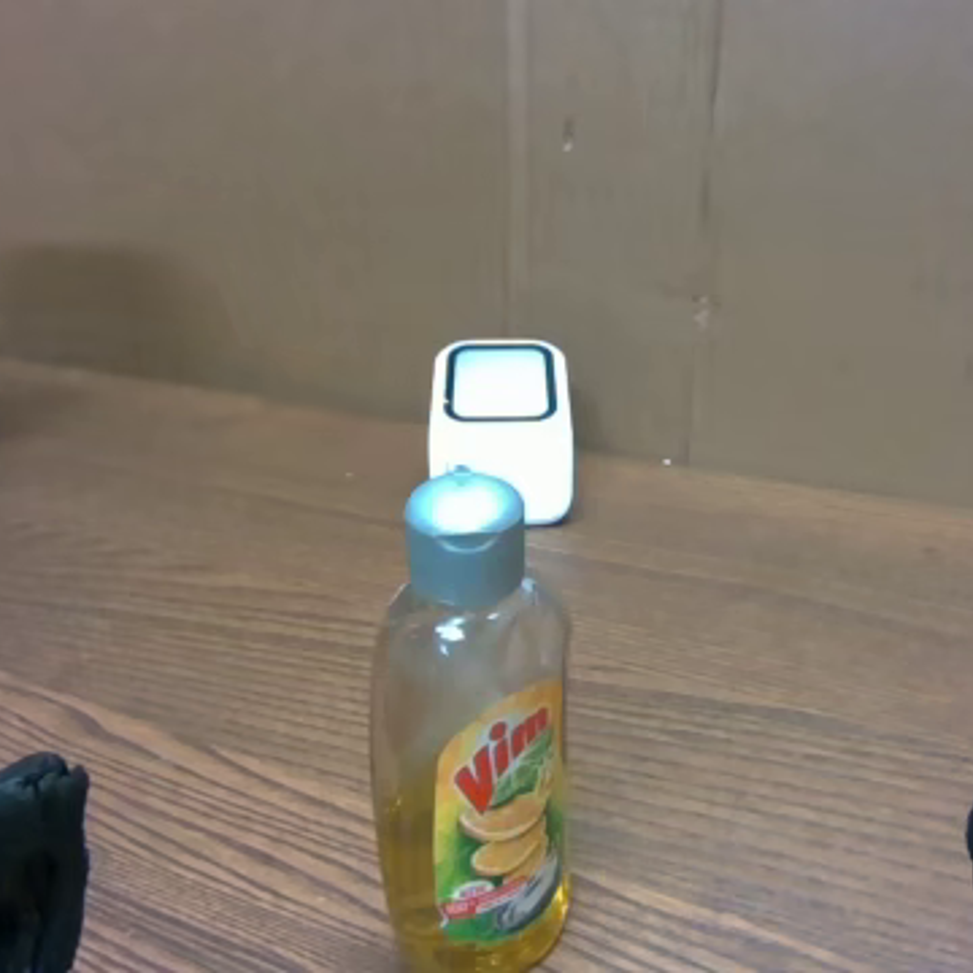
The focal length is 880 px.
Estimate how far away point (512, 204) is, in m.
0.637
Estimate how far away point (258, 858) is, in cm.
32.1
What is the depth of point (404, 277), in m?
0.697
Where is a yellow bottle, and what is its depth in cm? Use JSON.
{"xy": [468, 744], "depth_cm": 23.2}
